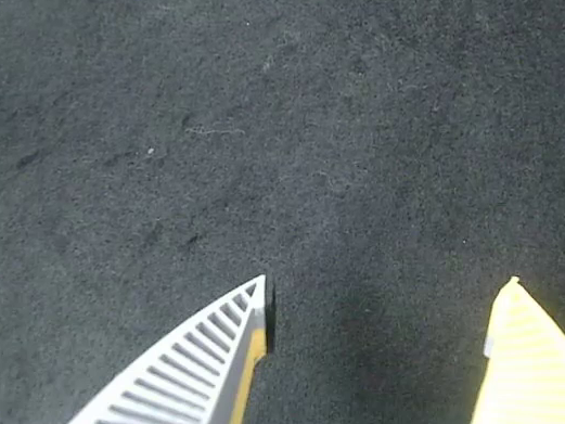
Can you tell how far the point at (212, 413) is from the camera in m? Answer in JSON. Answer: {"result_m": 0.084}
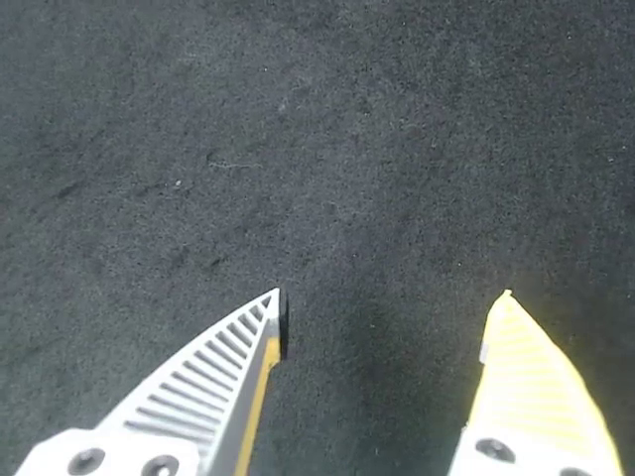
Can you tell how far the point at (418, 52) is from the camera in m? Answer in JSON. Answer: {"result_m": 0.181}
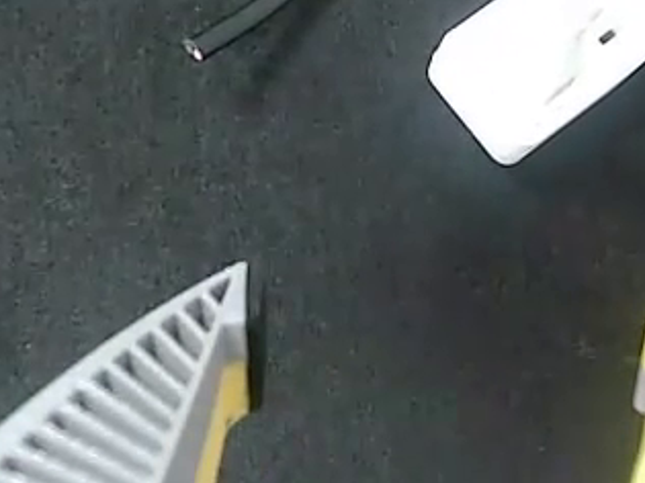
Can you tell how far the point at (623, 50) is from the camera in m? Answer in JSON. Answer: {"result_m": 0.180}
